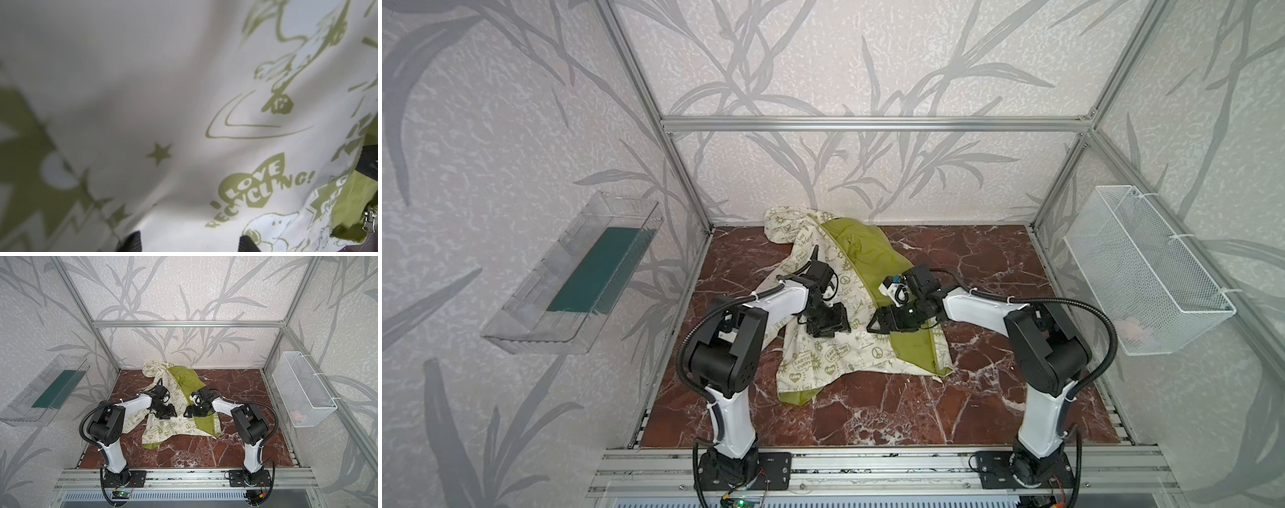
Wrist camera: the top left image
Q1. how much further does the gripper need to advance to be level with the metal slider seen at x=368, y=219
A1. About 10.3 cm along the axis.

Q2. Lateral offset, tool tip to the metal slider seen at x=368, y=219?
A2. Around 21.5 cm to the right.

